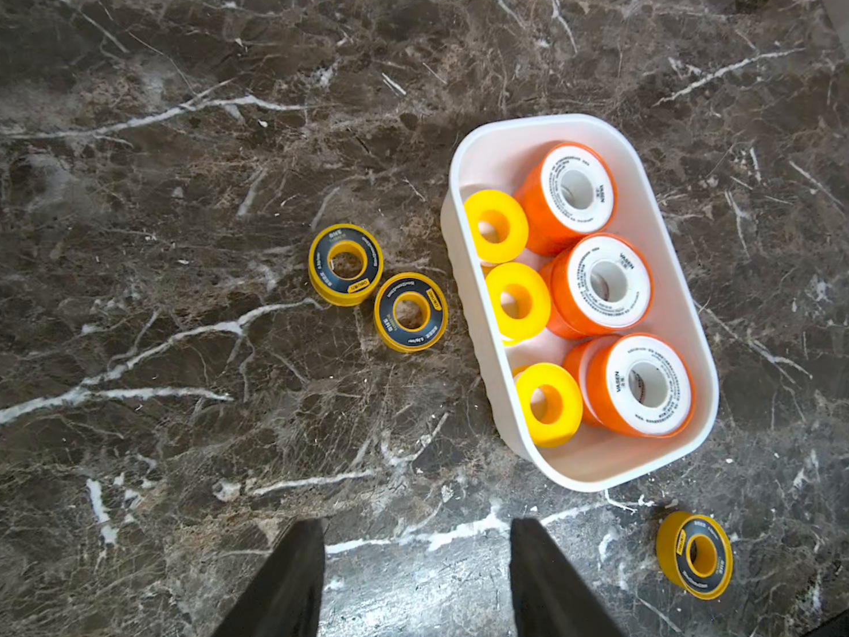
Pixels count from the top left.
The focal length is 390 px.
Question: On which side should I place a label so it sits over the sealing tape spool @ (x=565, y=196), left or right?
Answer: Right.

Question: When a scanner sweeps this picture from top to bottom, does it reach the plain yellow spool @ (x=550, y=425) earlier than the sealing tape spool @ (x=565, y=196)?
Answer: No.

